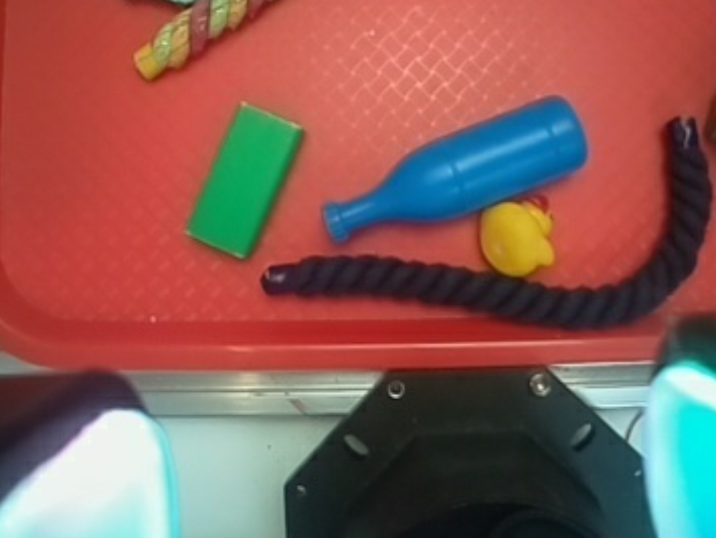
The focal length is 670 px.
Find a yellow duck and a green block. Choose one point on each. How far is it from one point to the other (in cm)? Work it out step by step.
Yellow duck: pixel (512, 235), depth ≈ 28.2 cm
Green block: pixel (247, 183), depth ≈ 28.6 cm
Offset across the image ≈ 11.5 cm
Depth offset = 28.6 − 28.2 = 0.4 cm
Total distance = √(offset across the image² + depth offset²) = √(11.5² + 0.4²) = 11.5 cm
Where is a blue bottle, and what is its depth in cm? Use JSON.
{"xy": [460, 170], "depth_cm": 27.6}
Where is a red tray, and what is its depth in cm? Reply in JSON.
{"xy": [409, 324], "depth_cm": 28.7}
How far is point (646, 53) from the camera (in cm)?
30.4
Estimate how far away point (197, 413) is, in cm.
29.4
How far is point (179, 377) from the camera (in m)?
0.295
